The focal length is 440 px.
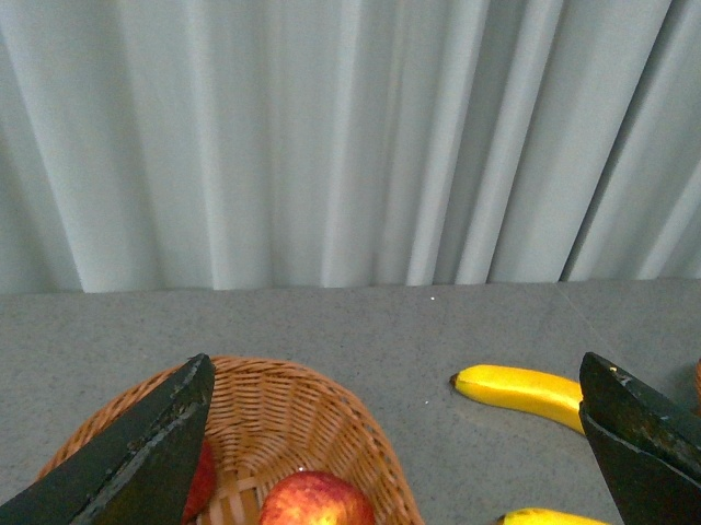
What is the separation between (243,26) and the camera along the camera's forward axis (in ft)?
1.409

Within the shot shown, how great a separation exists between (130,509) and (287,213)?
1.650ft

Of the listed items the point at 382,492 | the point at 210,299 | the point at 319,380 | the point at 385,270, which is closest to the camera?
the point at 382,492

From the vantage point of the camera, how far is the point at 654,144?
0.567m

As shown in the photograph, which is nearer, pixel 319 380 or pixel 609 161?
pixel 319 380

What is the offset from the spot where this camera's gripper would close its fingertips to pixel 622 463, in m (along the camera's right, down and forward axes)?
(0.044, 0.016, -0.018)

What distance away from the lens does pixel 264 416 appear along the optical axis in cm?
37.5

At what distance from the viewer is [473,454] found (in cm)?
39.4

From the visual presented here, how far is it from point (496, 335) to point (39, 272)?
58.5 cm

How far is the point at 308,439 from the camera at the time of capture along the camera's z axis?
1.190 feet

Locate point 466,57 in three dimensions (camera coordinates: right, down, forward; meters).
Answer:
(0.124, -0.226, 0.464)

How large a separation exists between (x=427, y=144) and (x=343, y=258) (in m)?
0.176

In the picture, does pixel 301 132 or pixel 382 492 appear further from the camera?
pixel 301 132

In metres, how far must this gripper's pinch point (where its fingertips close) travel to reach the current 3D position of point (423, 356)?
0.409

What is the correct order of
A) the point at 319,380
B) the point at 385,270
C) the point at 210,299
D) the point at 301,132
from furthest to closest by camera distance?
the point at 385,270
the point at 210,299
the point at 301,132
the point at 319,380

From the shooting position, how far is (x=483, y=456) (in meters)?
0.393

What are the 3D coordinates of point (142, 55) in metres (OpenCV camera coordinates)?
(-0.213, -0.219, 0.444)

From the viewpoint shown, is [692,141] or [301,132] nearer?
[301,132]

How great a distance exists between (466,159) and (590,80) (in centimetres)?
16.4

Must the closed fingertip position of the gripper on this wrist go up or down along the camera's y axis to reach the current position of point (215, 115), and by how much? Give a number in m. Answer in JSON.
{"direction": "up", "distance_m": 0.179}

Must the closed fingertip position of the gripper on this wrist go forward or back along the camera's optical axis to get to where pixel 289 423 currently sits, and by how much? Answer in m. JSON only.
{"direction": "forward", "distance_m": 0.269}

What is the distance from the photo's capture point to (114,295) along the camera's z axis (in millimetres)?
544

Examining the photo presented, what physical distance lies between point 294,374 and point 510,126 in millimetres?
371

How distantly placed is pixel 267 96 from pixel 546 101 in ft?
1.082

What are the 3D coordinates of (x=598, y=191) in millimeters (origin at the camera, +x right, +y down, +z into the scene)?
(341, -106, 595)

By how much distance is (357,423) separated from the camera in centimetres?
33.1

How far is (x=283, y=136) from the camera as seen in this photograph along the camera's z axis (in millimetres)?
504
